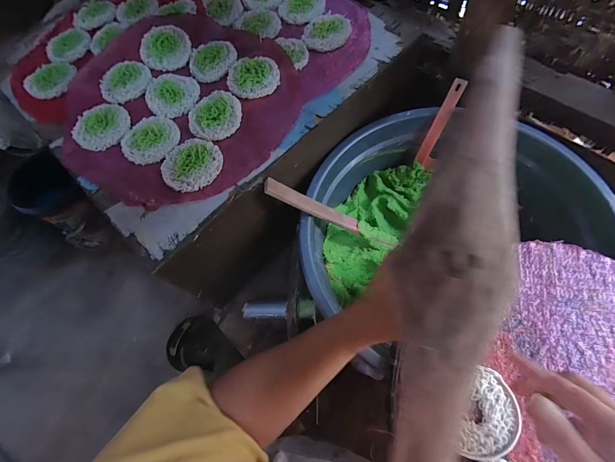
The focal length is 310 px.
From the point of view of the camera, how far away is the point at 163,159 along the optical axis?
409mm

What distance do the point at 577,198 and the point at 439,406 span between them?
44.2 centimetres

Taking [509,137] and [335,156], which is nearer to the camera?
[509,137]

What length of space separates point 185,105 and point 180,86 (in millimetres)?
35

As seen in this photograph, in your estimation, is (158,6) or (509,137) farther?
(158,6)

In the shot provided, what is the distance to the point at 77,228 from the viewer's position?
131.0cm

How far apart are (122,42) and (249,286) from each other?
0.457 m

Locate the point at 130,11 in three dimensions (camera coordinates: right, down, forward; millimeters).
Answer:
(-308, -382, 538)

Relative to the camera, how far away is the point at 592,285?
0.356 m

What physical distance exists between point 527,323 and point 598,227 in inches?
7.46

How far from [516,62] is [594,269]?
0.300 meters

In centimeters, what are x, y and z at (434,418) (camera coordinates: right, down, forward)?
(6.5, 9.6, 15.9)

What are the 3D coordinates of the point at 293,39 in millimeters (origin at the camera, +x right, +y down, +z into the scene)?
(-23, -301, 487)

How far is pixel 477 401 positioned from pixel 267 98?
0.452m

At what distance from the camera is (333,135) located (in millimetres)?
466

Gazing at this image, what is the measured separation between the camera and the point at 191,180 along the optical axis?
0.390m

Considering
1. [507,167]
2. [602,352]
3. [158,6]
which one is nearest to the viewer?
[507,167]

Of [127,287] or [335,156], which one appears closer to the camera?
[335,156]

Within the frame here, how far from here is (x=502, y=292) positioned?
6.60 inches

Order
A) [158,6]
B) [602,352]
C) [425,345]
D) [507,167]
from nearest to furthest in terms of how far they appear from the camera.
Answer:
[425,345]
[507,167]
[602,352]
[158,6]

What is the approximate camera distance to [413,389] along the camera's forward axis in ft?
0.546

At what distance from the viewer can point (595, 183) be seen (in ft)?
1.360

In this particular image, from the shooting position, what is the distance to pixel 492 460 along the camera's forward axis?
0.973 ft
